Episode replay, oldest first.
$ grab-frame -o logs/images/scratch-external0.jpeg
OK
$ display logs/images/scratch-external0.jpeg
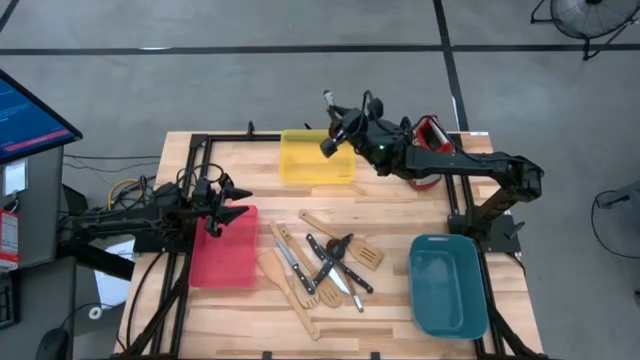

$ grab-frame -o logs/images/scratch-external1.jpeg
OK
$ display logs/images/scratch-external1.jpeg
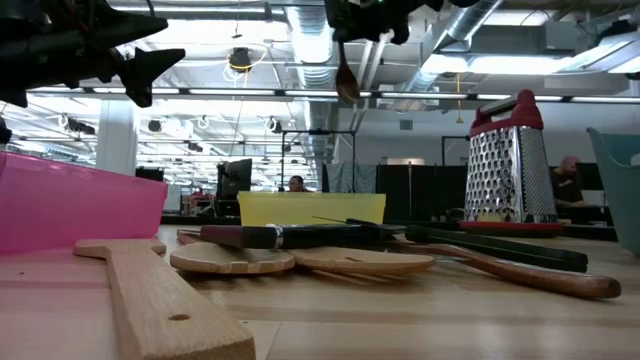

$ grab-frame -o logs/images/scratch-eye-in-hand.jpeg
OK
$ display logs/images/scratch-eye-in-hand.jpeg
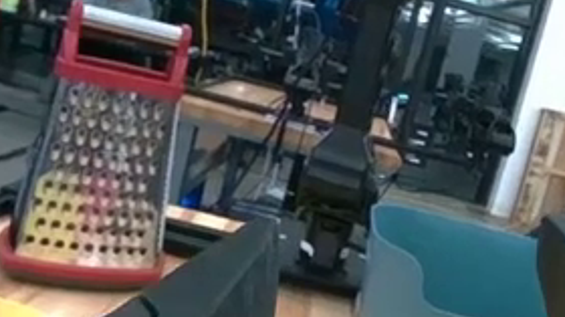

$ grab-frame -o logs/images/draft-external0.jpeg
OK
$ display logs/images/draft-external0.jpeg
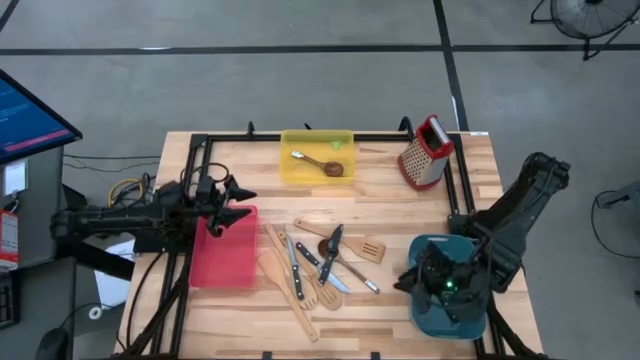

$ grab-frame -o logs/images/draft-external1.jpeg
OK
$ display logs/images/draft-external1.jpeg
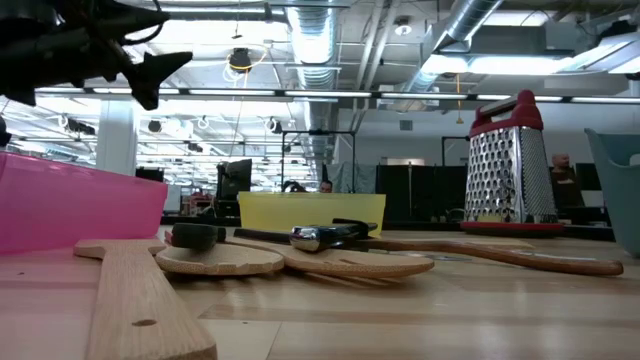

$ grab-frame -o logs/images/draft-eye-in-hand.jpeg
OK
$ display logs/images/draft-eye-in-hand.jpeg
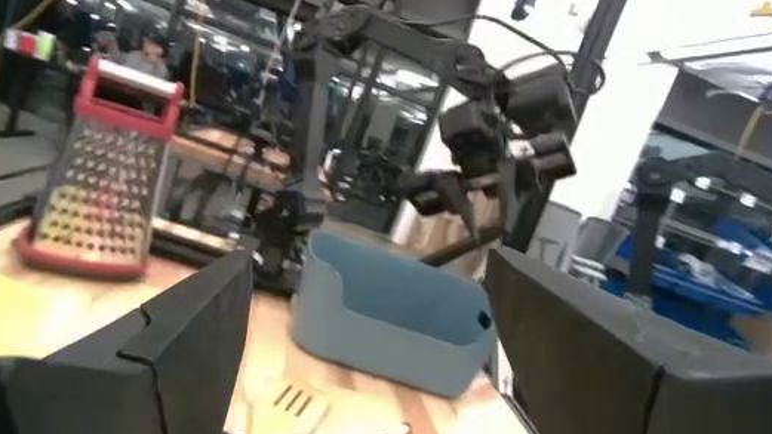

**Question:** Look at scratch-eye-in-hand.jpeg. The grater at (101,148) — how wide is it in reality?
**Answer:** 0.12 m

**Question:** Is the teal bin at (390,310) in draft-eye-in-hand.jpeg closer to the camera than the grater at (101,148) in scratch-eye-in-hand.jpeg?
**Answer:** no

